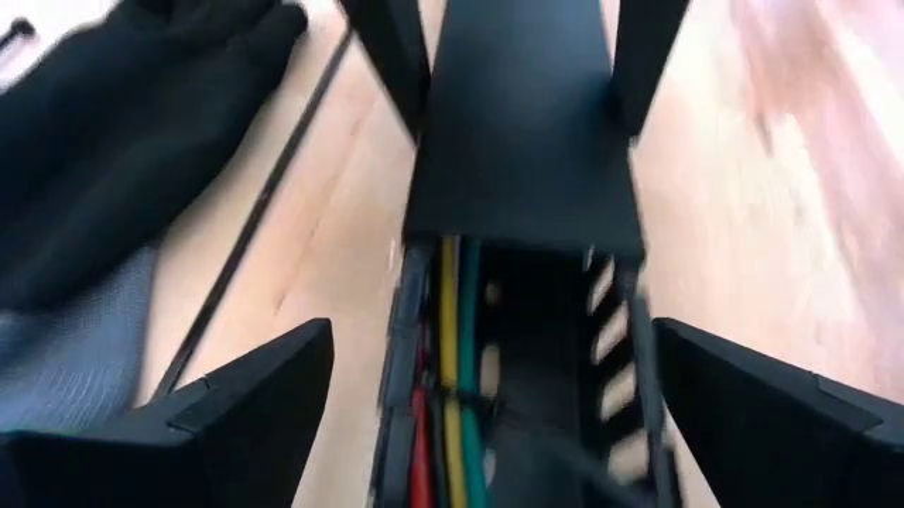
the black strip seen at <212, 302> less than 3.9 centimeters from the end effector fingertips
no
